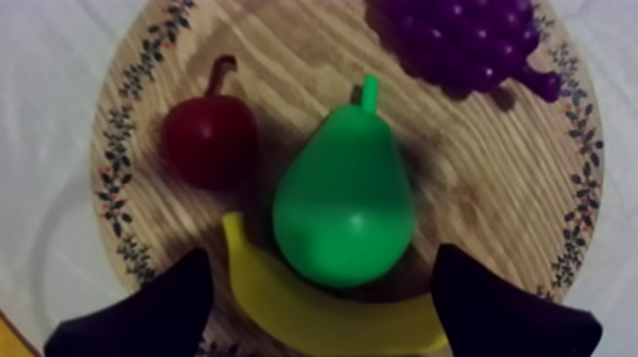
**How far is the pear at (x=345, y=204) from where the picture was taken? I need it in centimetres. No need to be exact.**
15 cm.

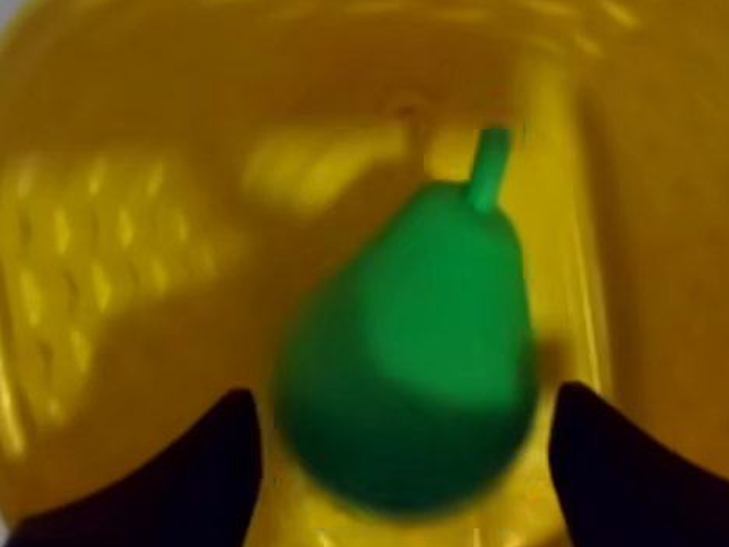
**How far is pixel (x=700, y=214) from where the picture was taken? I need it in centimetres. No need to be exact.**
13 cm.

